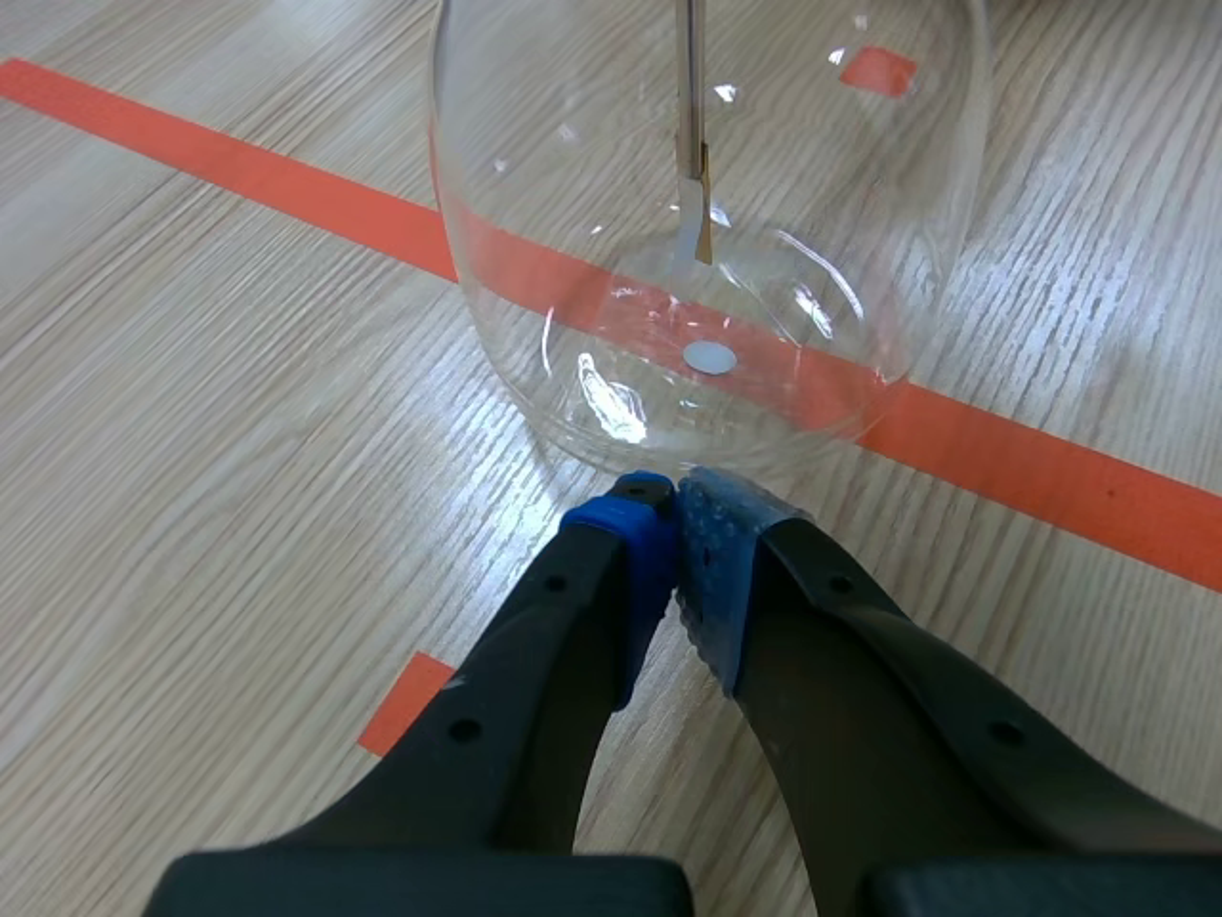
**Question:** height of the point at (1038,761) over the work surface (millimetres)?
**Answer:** It's 67 millimetres up.

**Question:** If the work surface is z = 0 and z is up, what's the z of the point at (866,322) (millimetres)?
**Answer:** It's 0 millimetres up.

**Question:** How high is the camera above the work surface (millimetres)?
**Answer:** It's 137 millimetres up.

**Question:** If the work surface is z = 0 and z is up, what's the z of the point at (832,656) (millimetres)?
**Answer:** It's 52 millimetres up.

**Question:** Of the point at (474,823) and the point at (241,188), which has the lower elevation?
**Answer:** It's the point at (241,188).

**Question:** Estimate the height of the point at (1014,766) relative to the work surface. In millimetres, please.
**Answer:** Its height is 67 millimetres.

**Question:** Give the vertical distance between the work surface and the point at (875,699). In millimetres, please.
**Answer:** It's 57 millimetres up.

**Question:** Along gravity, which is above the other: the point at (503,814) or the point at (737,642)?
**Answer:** The point at (503,814) is higher.

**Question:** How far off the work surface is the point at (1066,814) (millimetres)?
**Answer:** Its height is 71 millimetres.

